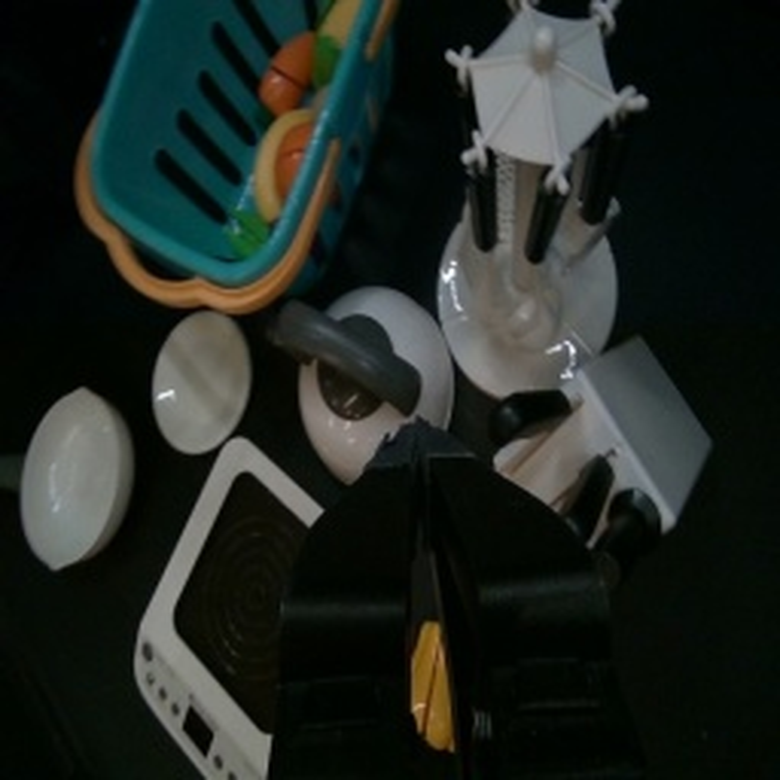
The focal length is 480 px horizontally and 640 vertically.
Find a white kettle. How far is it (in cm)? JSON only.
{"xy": [376, 361], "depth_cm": 28.6}
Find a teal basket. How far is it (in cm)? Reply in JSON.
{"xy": [181, 126], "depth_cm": 38.0}
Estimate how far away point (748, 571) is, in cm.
31.3
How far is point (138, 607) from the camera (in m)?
0.397
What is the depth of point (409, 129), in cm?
42.4
